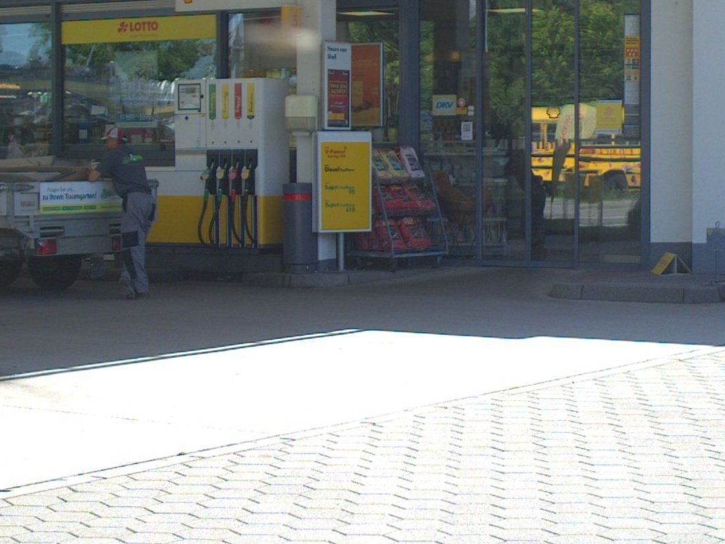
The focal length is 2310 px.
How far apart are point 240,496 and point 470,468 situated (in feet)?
4.20

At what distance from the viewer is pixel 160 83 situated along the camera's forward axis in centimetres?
2613

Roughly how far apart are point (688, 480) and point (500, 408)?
2.73 m

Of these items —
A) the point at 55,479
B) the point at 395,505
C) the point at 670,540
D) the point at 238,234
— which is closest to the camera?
the point at 670,540

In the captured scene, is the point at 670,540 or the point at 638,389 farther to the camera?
the point at 638,389

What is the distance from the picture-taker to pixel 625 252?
23.1 metres

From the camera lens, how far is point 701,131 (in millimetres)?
22309

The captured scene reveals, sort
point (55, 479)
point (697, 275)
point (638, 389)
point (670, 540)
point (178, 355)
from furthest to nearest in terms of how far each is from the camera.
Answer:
point (697, 275) > point (178, 355) > point (638, 389) > point (55, 479) > point (670, 540)

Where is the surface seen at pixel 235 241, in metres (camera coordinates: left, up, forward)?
(1.31, 0.31, 23.70)

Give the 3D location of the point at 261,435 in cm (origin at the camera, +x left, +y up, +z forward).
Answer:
(53, -85, 1212)

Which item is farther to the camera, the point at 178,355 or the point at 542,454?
the point at 178,355

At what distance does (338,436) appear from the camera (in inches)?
469

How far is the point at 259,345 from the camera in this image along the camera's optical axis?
16.8m

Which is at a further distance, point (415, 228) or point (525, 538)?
point (415, 228)

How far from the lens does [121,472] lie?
36.0 feet

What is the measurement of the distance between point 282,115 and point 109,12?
4.02m

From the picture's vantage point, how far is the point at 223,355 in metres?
16.1

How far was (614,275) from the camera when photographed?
72.4 ft

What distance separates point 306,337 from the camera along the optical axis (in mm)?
17252

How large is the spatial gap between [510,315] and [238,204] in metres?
5.32

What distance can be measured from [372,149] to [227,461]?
40.0ft

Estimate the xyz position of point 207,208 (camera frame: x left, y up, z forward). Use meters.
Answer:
(1.61, 0.65, 23.90)

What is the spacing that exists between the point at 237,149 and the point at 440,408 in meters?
10.6
